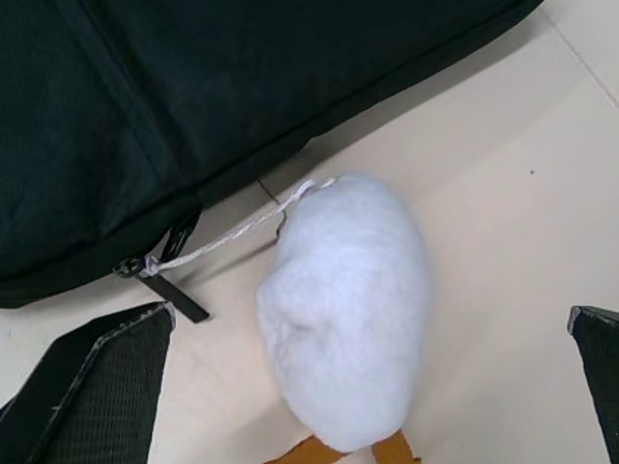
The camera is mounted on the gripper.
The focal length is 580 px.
Can you estimate how far the white puff at [344, 299] is from the dark bag at [68, 84]?
113 mm

Does a 32 mm opening suffice to grasp the white puff at [344, 299] across its width? Yes or no?
no

What's the camera depth reading for the dark bag at [68, 84]?
187 mm

Camera-to-white puff at [344, 299] range?
178 mm

